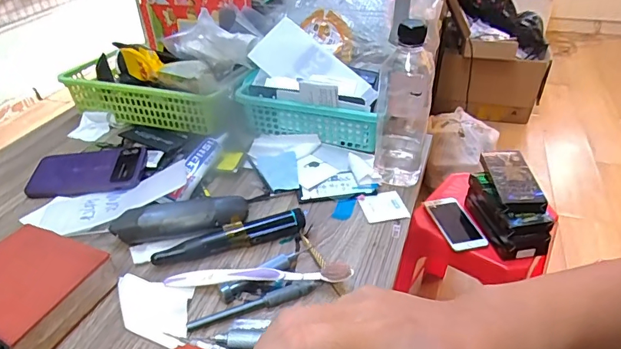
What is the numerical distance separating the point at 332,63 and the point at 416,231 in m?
0.441

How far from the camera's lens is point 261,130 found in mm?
646

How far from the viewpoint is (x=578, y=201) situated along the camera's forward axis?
1766mm

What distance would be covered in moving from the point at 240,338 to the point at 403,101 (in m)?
0.328

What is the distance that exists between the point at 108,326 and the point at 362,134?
37.1 centimetres

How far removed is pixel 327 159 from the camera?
1.919 feet

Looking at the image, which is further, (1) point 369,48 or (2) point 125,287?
(1) point 369,48

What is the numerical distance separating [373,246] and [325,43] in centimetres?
33.1

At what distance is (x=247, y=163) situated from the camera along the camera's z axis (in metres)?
0.588

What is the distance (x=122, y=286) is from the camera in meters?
0.428

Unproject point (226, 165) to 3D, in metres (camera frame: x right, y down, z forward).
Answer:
(-0.113, -0.012, 0.593)

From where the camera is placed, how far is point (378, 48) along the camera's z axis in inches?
24.79

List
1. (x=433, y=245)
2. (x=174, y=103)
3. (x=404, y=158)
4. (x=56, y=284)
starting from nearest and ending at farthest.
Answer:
(x=56, y=284)
(x=404, y=158)
(x=174, y=103)
(x=433, y=245)

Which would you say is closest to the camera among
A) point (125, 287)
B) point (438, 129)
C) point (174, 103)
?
point (125, 287)

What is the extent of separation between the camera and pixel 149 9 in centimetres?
76.7

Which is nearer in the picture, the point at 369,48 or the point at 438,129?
the point at 369,48

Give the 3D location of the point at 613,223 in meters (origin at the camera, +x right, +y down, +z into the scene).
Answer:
(1.172, 0.191, 1.707)

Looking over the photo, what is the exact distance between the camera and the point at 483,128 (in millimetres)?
1622

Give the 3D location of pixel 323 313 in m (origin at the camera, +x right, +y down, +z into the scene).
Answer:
(0.006, 0.069, 0.217)

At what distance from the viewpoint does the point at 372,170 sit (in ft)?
1.769

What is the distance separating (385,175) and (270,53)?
24.5 centimetres

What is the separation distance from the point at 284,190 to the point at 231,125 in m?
0.164
